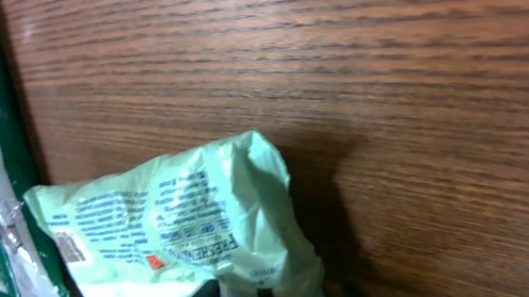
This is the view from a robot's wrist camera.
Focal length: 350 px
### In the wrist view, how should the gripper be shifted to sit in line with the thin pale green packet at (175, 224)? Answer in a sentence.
Shift 1.0 inches left and 0.9 inches up.

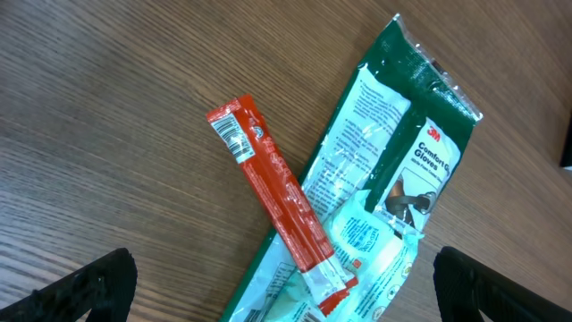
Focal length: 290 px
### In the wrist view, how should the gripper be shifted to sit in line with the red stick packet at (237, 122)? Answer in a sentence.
Shift 1.3 inches left and 0.4 inches up.

